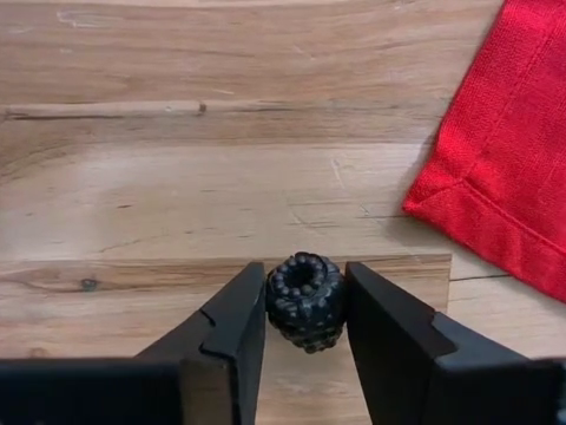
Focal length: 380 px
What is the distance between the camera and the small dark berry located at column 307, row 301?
3.8 inches

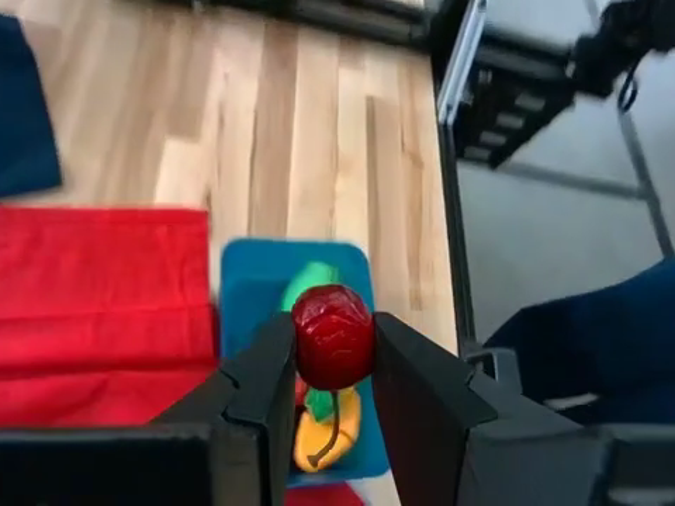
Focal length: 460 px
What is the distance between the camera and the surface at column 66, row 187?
15.8 inches

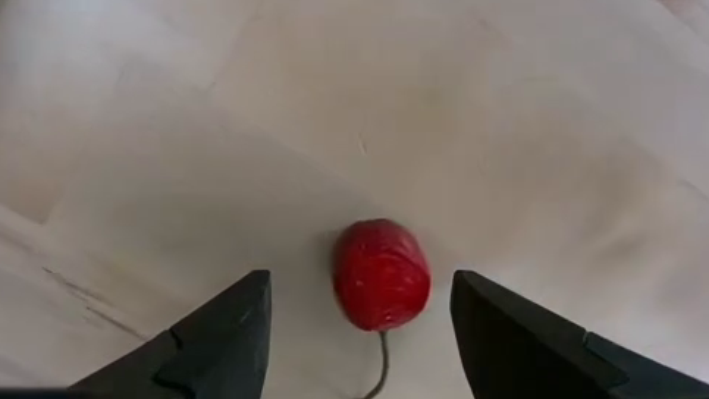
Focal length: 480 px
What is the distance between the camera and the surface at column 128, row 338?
4.6 inches

